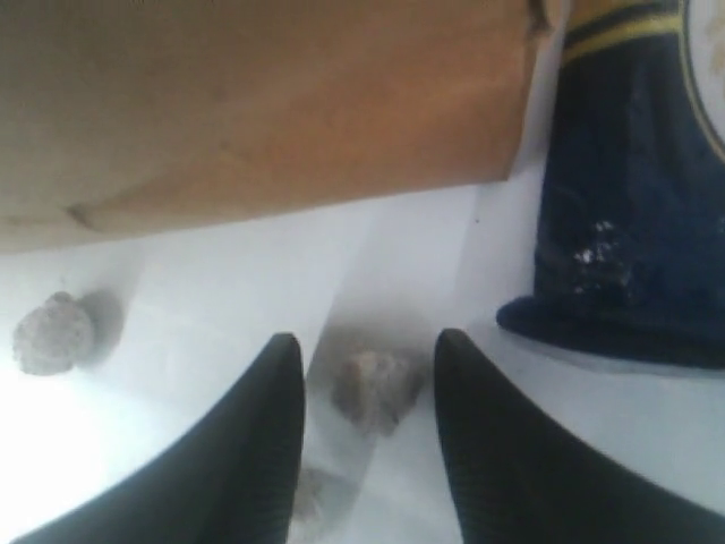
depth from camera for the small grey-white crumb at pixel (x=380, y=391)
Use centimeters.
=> 12.6
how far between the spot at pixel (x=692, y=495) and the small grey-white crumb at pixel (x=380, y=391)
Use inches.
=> 2.7
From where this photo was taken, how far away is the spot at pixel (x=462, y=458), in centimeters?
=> 10.9
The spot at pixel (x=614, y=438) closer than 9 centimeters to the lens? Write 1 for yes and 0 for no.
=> 0
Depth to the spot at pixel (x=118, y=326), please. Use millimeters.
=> 141
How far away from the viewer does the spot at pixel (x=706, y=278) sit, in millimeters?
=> 101
